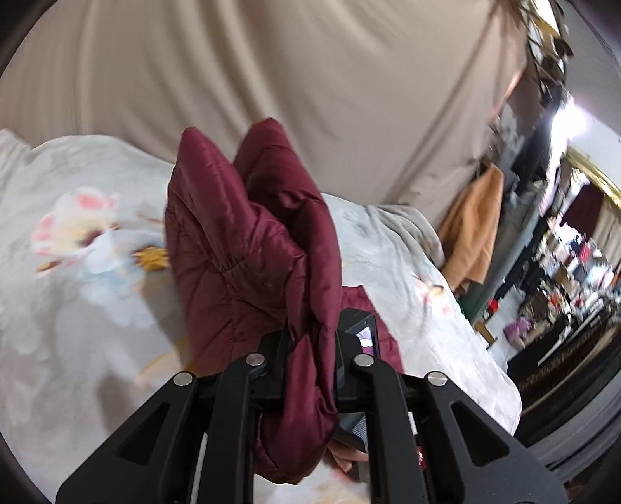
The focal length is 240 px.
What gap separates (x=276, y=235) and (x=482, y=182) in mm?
1010

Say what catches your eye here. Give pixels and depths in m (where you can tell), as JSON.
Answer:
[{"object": "pale floral bedspread", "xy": [77, 271]}, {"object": "orange cloth", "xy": [473, 225], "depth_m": 0.766}, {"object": "beige curtain", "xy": [272, 77], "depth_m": 0.401}, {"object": "dark red quilted puffer jacket", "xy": [248, 248], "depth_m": 0.106}]

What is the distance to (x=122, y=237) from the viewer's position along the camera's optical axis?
0.319m

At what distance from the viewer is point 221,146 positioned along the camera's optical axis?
500 mm

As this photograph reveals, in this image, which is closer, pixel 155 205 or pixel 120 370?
pixel 120 370

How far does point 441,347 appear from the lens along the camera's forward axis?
1.613 feet

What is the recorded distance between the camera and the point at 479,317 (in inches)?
35.73

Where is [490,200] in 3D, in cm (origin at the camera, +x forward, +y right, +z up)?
(73.6, 72.7, 20.6)

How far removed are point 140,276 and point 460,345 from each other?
75.6 centimetres

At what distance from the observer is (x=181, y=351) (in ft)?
0.839

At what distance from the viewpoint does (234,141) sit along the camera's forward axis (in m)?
0.502

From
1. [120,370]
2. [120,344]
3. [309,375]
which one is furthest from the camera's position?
[120,344]

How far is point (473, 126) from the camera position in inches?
26.10

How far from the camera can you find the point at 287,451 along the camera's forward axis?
63mm

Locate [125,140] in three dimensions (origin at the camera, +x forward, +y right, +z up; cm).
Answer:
(39.2, -43.3, 26.3)

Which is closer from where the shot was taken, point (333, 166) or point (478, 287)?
point (333, 166)

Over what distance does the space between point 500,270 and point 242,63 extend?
1180 mm

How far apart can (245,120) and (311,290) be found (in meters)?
0.505
